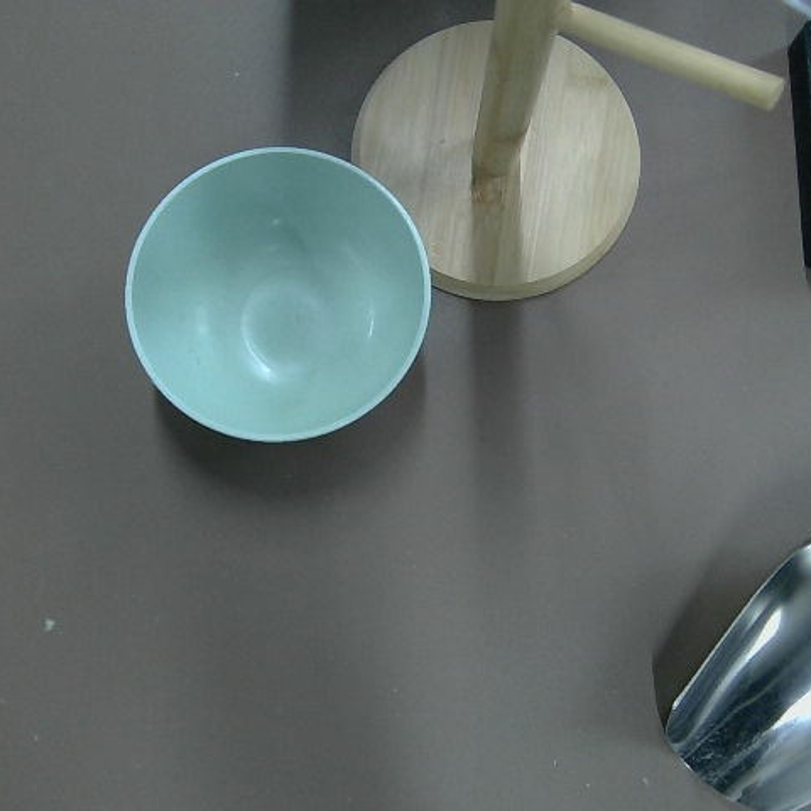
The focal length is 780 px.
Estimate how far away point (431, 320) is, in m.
0.41
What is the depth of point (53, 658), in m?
0.38
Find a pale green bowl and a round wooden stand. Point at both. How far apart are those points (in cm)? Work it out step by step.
Pale green bowl: at (277, 277), depth: about 39.7 cm
Round wooden stand: at (519, 237), depth: about 40.1 cm
Difference across the image: about 12.5 cm
Depth difference = 40.1 - 39.7 = 0.4 cm
Total distance = sqrt(difference across the image^2 + depth difference^2) = sqrt(12.5^2 + 0.4^2) = 12.5 cm
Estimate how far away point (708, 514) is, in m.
0.39
